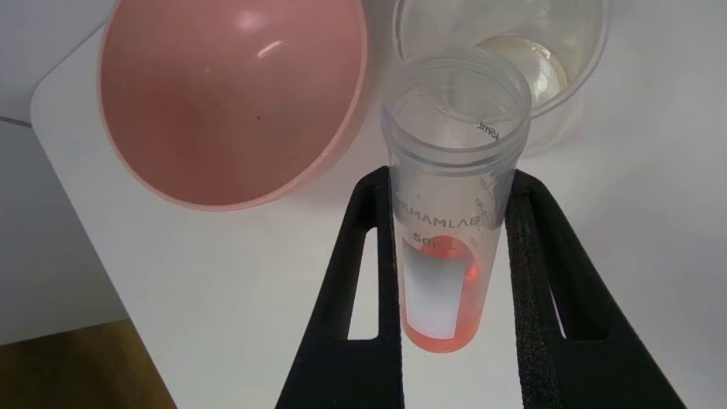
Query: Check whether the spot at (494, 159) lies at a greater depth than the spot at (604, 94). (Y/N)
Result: N
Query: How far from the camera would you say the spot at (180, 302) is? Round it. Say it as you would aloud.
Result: Fourteen inches
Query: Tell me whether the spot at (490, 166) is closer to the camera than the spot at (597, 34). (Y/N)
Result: Y
